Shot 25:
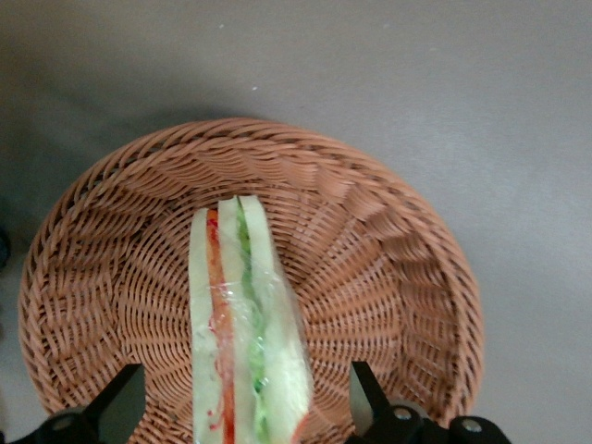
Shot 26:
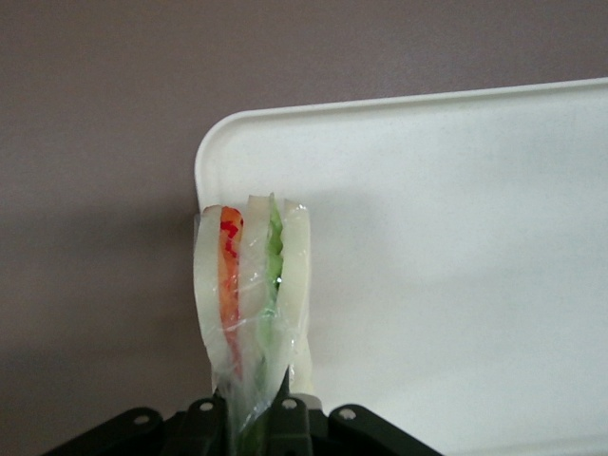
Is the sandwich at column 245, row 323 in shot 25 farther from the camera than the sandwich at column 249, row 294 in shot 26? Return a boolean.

True

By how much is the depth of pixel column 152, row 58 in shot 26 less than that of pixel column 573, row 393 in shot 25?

7.0 cm.

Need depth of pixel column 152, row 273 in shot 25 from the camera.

25.8 cm.

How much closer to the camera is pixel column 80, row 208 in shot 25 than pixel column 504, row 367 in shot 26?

4.8 cm.

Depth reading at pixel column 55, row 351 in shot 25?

23.5 cm.

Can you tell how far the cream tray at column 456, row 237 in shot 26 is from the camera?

24.1 cm.

